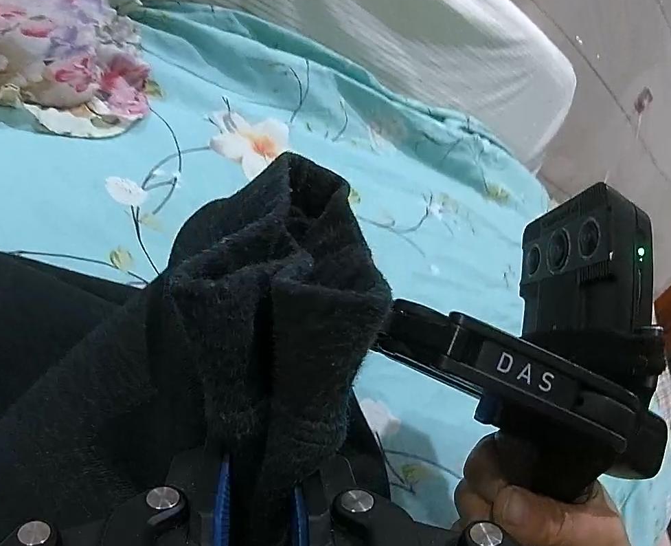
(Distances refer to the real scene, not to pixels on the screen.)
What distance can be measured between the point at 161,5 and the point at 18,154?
0.892ft

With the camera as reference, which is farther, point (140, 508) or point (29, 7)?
point (29, 7)

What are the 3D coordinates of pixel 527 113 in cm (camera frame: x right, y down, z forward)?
(40.8, -33.2, 77.8)

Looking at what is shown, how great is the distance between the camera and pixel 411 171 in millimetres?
545

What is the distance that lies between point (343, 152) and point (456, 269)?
0.619 ft

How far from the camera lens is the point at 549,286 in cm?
18.5

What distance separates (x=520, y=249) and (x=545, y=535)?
1.661 ft

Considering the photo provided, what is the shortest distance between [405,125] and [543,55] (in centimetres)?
44.2

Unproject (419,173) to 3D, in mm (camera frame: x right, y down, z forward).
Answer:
(115, -133, 556)

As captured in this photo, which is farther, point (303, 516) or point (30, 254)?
point (30, 254)

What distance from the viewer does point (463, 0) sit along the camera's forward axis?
1.883ft

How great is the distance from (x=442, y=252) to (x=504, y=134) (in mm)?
474

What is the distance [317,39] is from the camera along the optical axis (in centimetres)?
51.6

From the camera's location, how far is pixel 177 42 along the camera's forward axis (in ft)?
1.333

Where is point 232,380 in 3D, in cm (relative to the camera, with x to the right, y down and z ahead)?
(-2.2, 2.3, 8.6)

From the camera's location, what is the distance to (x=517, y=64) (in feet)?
2.297

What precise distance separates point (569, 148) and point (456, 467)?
4.408 feet

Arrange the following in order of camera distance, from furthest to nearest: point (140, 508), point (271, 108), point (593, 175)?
point (593, 175) > point (271, 108) > point (140, 508)

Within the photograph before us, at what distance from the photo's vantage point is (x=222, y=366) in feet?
0.280

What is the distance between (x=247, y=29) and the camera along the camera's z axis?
18.12 inches

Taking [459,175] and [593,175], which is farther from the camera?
[593,175]

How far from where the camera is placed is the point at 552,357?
0.377 ft

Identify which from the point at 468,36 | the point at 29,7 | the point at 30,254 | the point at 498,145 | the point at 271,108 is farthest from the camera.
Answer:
the point at 498,145
